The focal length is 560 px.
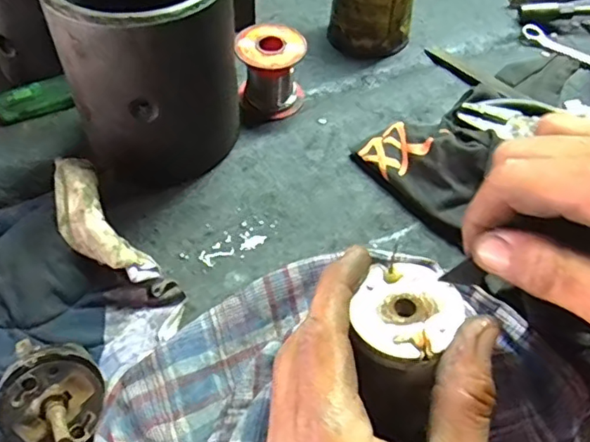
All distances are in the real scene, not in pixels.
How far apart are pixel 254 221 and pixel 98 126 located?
0.120 m

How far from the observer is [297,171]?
0.408 metres

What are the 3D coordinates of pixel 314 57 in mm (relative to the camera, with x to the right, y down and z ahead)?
(18, -145, 488)

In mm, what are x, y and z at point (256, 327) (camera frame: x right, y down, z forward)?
(-22, 60, 319)

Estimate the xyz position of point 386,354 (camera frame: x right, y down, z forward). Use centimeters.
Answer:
(3.7, 5.3, 22.7)

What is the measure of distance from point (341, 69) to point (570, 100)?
195mm

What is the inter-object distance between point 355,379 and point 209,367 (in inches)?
4.30

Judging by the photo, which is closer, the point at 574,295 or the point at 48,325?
the point at 574,295

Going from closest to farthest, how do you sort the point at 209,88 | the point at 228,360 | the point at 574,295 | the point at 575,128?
1. the point at 574,295
2. the point at 575,128
3. the point at 228,360
4. the point at 209,88

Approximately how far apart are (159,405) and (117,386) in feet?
0.078

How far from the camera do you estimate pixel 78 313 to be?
328mm

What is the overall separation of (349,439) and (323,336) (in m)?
0.039

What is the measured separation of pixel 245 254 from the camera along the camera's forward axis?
1.203ft

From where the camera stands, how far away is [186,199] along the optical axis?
390 mm

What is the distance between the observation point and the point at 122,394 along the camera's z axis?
296 millimetres

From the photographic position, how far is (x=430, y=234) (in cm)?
37.3

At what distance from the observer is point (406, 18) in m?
0.487

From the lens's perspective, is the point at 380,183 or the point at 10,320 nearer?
the point at 10,320

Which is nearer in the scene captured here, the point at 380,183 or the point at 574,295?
the point at 574,295

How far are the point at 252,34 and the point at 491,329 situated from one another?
0.292m

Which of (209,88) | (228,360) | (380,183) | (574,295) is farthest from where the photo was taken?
(380,183)

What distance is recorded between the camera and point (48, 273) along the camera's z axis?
329 millimetres

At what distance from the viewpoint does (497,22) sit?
545mm
